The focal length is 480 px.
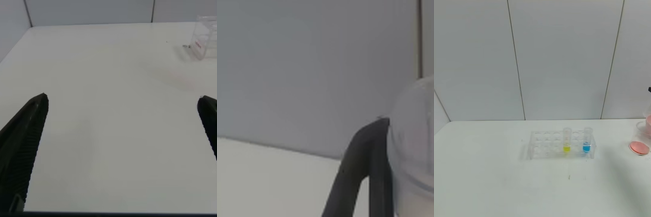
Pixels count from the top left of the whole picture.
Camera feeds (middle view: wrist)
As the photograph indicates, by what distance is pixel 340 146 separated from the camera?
0.464 metres

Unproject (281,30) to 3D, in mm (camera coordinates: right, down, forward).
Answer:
(-32, -61, 398)

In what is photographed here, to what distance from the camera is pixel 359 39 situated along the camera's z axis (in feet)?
1.217

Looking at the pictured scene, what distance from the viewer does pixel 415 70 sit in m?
0.368

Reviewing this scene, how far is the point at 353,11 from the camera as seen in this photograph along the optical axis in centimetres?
35.6

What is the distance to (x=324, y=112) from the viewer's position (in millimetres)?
442

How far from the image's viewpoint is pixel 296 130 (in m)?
0.474

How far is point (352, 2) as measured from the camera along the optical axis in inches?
13.86

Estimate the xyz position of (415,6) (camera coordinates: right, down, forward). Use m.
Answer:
(0.063, -0.070, 0.333)

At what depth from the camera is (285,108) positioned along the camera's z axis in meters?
0.458

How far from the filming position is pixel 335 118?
440mm

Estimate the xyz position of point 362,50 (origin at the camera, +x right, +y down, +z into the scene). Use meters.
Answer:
(0.030, -0.044, 0.377)
